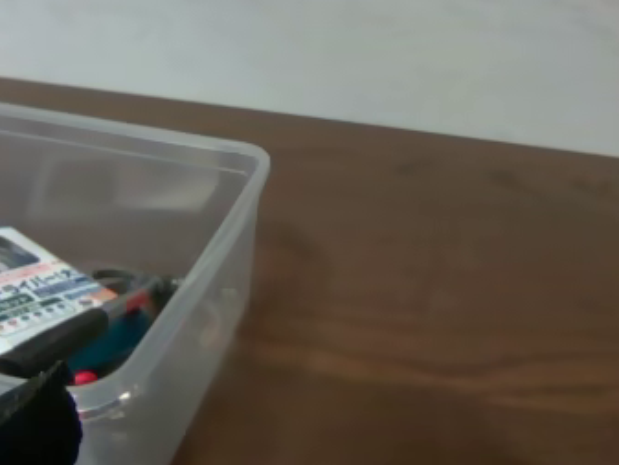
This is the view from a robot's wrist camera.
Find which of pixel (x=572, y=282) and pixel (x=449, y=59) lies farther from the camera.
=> pixel (x=449, y=59)
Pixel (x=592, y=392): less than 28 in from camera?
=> yep
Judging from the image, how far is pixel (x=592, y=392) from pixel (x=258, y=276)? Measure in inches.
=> ~8.4 in
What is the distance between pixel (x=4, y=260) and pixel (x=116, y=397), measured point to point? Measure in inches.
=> ~7.2 in
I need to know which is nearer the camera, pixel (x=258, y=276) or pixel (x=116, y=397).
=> pixel (x=116, y=397)
